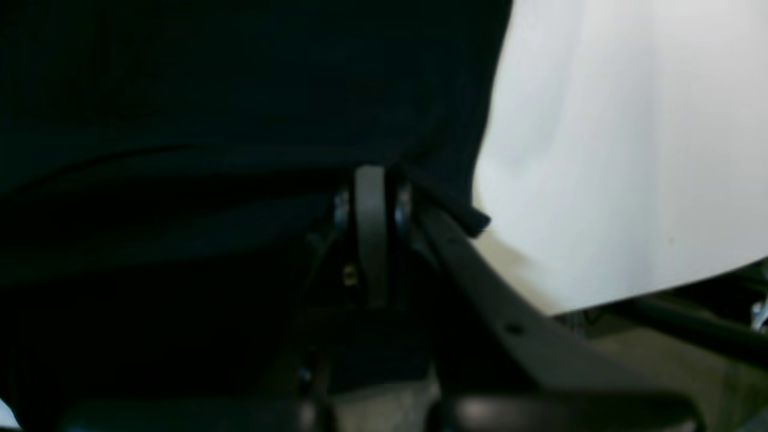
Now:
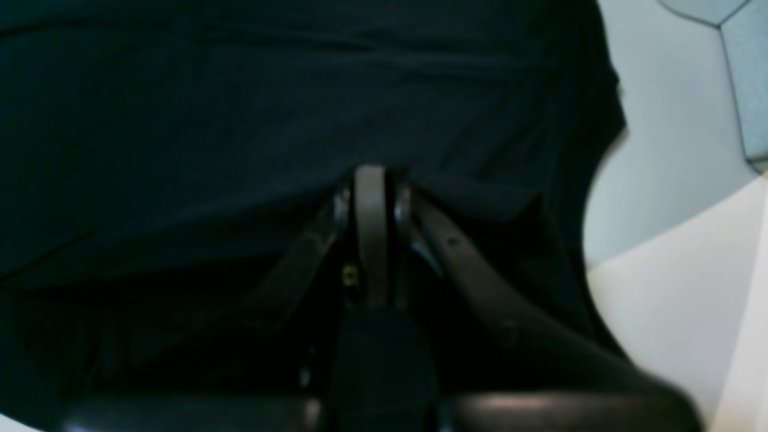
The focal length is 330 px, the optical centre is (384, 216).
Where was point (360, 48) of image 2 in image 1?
out of view
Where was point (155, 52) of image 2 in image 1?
out of view
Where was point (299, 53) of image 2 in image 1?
out of view
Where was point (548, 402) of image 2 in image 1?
on the gripper
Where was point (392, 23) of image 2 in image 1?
out of view
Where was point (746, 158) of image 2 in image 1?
out of view
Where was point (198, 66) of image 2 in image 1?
out of view
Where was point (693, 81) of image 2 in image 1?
out of view
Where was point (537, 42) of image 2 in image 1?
out of view
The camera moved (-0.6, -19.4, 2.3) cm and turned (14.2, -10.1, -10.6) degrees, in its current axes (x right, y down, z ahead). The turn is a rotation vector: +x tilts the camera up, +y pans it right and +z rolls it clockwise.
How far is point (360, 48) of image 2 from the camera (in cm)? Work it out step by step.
Match in image 1: out of view, so can't triangulate
Depth by eye ≈ 20.5 cm
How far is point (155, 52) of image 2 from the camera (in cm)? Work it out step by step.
Match in image 1: out of view, so can't triangulate
Depth by eye ≈ 19.6 cm
